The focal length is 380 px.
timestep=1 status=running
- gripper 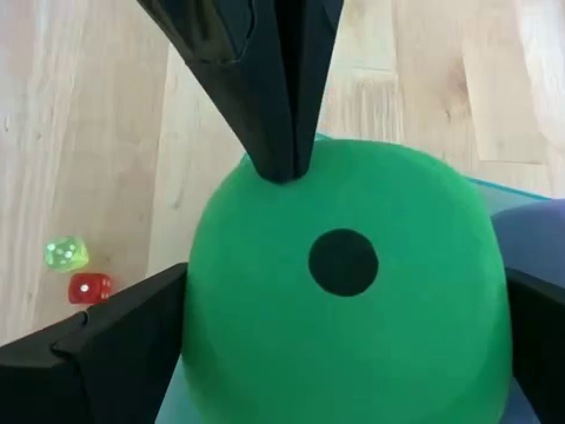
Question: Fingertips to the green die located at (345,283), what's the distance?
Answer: 2.9 centimetres

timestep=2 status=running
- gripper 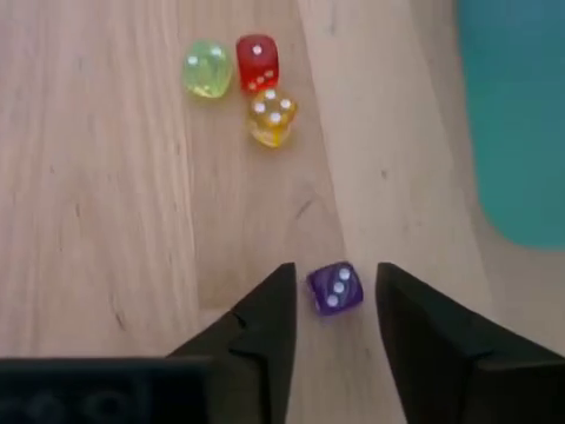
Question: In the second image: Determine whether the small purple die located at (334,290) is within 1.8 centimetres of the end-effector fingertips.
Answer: yes

